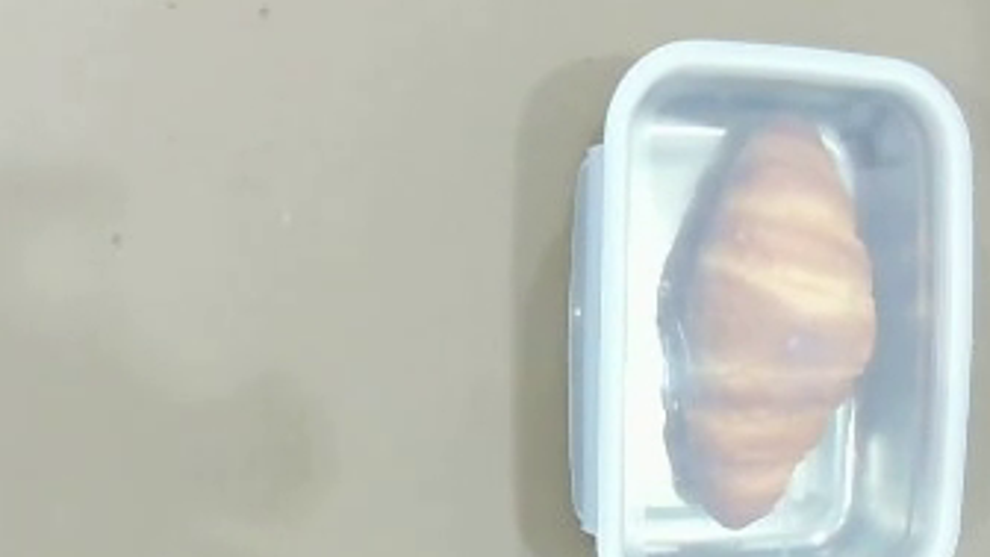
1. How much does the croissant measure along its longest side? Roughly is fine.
136 mm.
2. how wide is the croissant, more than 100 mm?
No.
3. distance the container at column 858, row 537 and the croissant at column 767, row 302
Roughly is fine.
102 mm.
